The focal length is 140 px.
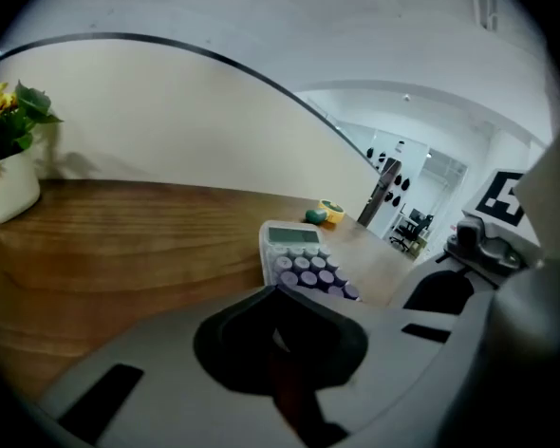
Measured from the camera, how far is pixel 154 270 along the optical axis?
105mm

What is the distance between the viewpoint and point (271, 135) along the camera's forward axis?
311 mm

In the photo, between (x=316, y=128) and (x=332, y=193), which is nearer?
(x=316, y=128)

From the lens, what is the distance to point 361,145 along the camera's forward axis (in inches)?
122.57

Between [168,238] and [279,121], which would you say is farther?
[279,121]

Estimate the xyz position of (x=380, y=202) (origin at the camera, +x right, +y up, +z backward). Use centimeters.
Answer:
(111.9, 22.6, -141.5)

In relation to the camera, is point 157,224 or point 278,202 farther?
point 278,202

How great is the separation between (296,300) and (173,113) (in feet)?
1.072

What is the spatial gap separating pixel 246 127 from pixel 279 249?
271mm

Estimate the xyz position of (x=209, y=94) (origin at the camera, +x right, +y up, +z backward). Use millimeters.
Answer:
(-130, 240, -189)

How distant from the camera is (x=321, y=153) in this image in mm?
438

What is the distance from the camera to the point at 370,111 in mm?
2621

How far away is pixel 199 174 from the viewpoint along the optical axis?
267 millimetres

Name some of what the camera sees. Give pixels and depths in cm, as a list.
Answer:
- calculator (300,259): 15.4 cm

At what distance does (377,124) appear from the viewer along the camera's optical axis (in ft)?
8.801

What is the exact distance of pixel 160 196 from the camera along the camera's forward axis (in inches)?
7.62

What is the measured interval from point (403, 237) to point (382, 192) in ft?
11.334

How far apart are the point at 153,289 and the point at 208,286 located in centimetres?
4.9
